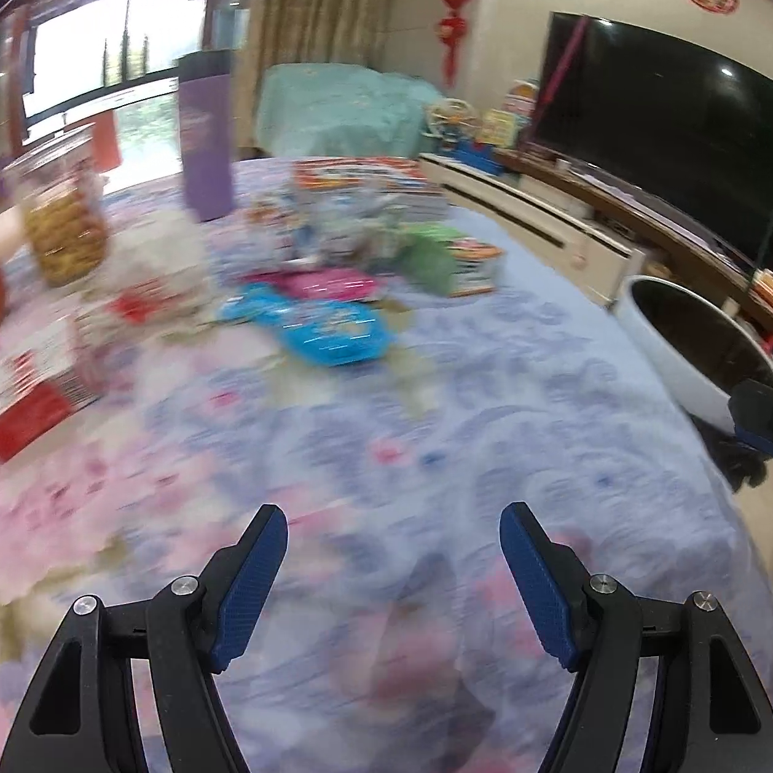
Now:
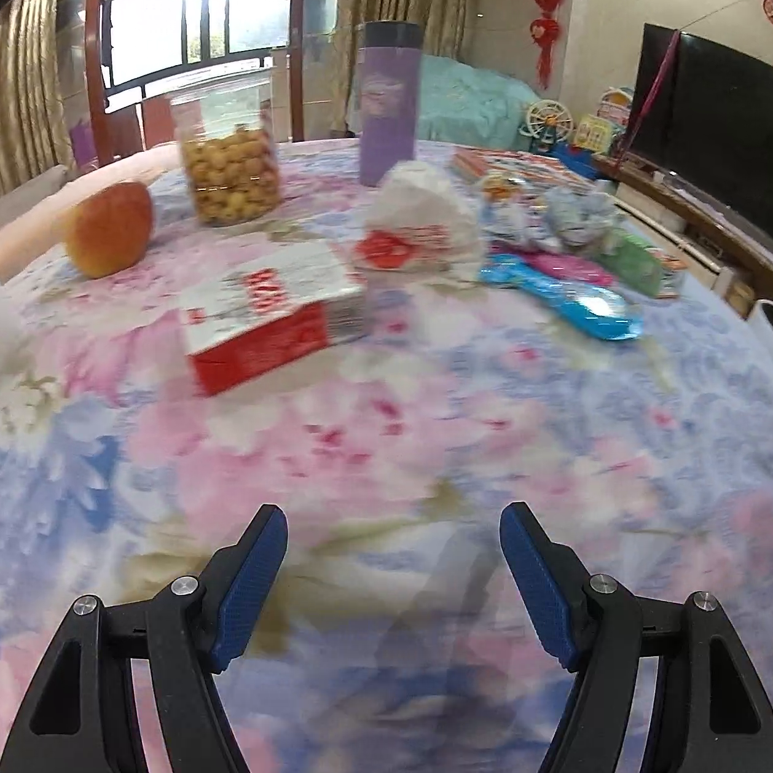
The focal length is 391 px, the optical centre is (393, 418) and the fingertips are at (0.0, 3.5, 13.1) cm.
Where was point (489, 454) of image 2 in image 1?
[150, 511]
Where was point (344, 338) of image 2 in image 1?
[84, 403]
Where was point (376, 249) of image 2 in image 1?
[127, 307]
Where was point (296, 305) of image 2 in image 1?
[33, 385]
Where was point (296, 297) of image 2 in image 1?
[37, 376]
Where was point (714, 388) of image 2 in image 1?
[517, 398]
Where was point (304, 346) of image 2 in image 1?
[53, 415]
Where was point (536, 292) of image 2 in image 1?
[268, 323]
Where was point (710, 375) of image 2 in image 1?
[513, 382]
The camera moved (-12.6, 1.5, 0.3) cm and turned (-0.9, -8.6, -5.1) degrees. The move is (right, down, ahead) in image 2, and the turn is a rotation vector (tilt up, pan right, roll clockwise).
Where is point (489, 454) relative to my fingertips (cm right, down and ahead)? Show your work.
In image 1: (150, 511)
Lens distortion: too large to triangulate
Depth ≈ 16.2 cm
Right of the camera = (x - centre x) * depth / focal length = (489 - 393) * 16.2 / 391 = 4.0 cm
Down from the camera = (y - centre y) * depth / focal length = (454 - 418) * 16.2 / 391 = 1.5 cm
From the fingertips = (right, down, depth) - fingertips = (4.0, 1.5, 16.2) - (0.0, 3.5, 13.1) = (4.0, -2.0, 3.1) cm
Between the fingers? no
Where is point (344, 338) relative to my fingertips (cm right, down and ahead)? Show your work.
In image 1: (84, 403)
Lens distortion: too large to triangulate
Depth ≈ 19.7 cm
Right of the camera = (x - centre x) * depth / focal length = (344 - 393) * 19.7 / 391 = -2.5 cm
Down from the camera = (y - centre y) * depth / focal length = (338 - 418) * 19.7 / 391 = -4.0 cm
From the fingertips = (right, down, depth) - fingertips = (-2.5, -4.0, 19.7) - (0.0, 3.5, 13.1) = (-2.5, -7.5, 6.6) cm
Between the fingers? no
